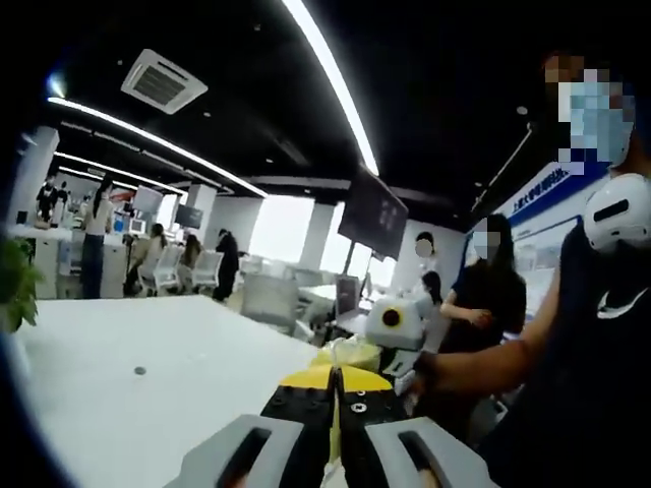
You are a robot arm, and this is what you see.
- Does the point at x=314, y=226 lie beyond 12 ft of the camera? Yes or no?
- yes
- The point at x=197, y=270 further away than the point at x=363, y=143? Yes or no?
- yes
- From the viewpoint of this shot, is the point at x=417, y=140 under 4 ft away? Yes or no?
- no
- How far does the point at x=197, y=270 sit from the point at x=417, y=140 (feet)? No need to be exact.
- 11 ft
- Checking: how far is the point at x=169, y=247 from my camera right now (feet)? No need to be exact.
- 6 ft
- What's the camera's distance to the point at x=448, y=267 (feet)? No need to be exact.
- 13 ft
